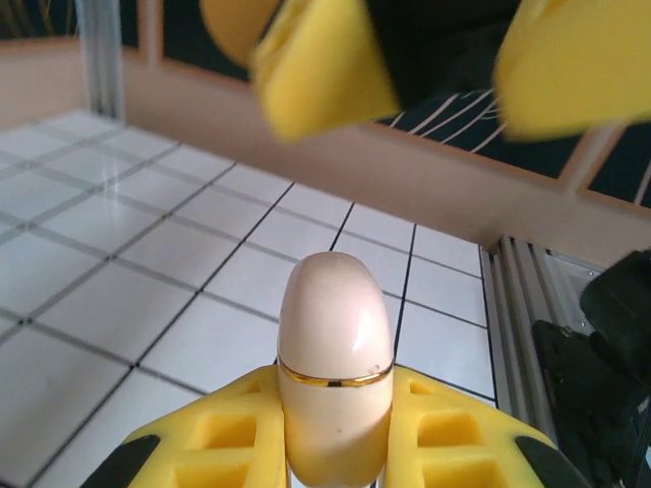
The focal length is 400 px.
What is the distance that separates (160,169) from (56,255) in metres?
0.223

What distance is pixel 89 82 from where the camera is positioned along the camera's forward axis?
0.685 m

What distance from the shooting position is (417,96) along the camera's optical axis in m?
0.161

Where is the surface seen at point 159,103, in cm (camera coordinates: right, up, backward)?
(-29.0, 25.2, -70.5)

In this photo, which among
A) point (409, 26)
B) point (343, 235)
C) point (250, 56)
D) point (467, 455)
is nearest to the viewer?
point (467, 455)

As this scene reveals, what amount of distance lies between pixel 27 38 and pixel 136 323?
490 millimetres

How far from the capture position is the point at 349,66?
13.2 centimetres

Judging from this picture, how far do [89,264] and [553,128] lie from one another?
16.69 inches

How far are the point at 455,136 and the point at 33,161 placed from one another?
1.924 feet

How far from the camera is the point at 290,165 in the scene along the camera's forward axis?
2.280ft

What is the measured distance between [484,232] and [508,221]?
0.131ft

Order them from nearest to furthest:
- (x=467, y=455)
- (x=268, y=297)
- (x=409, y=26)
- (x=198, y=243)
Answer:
(x=467, y=455) < (x=409, y=26) < (x=268, y=297) < (x=198, y=243)

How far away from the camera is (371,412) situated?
0.227 ft

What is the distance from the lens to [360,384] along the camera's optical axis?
6.7 cm

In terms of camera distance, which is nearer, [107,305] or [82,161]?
[107,305]

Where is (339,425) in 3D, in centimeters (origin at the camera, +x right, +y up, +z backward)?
(0.3, -3.1, -6.8)

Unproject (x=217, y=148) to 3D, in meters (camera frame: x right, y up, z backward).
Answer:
(-0.190, 0.174, -0.716)

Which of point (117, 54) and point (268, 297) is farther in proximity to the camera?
point (117, 54)

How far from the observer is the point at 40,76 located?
598mm

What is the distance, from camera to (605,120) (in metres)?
0.067

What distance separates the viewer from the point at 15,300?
339 millimetres

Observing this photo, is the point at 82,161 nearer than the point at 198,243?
No

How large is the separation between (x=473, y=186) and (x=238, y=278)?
1.337 feet
